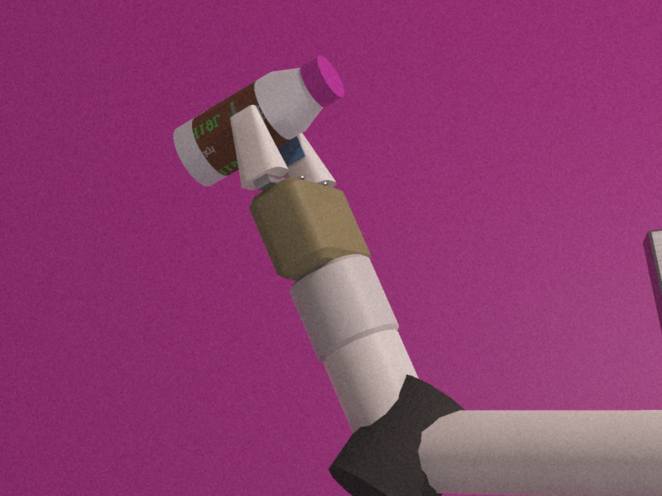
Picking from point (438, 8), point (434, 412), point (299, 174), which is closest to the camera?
point (434, 412)

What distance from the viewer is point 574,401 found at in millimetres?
2105

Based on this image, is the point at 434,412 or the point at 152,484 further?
the point at 152,484

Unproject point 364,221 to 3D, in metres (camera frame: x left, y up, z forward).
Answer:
(-0.040, 0.032, 2.184)

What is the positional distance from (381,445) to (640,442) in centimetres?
15.6

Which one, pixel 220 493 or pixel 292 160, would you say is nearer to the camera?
pixel 292 160

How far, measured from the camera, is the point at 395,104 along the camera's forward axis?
2.237 m

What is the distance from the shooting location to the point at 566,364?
2120mm

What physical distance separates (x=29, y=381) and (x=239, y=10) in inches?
21.12

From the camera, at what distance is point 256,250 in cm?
217.1

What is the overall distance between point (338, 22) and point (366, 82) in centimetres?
8.9

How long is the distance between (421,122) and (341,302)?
1147mm

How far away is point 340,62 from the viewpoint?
2.257 metres

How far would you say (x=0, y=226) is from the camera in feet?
7.161

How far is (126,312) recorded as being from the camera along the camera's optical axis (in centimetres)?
214.4

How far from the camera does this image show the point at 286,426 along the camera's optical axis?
2095mm

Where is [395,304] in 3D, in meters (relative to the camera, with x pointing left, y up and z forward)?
(-0.075, -0.067, 2.147)
